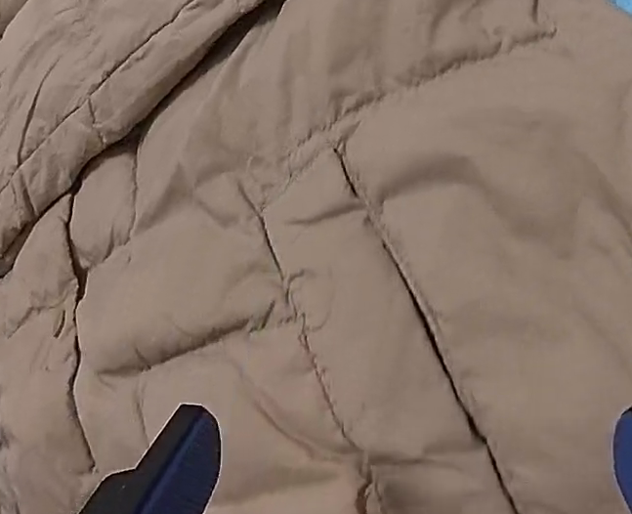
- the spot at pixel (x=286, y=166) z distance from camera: 19.2 cm
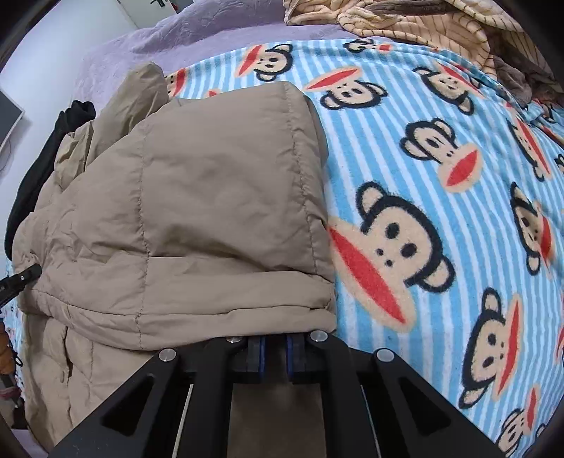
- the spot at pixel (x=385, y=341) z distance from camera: 9.9 cm
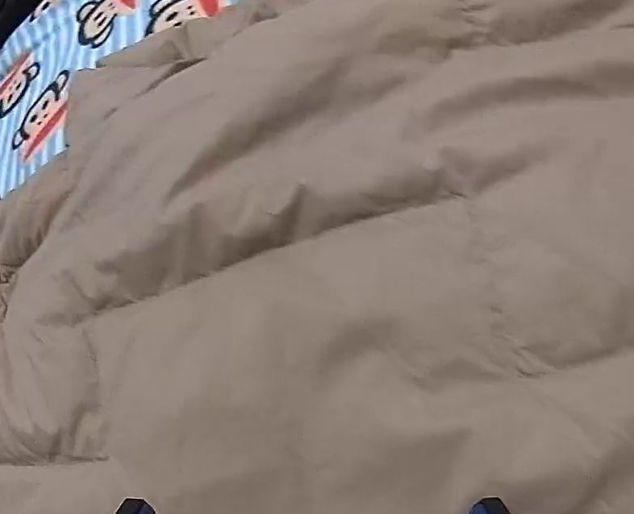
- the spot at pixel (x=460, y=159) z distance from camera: 17.9 cm
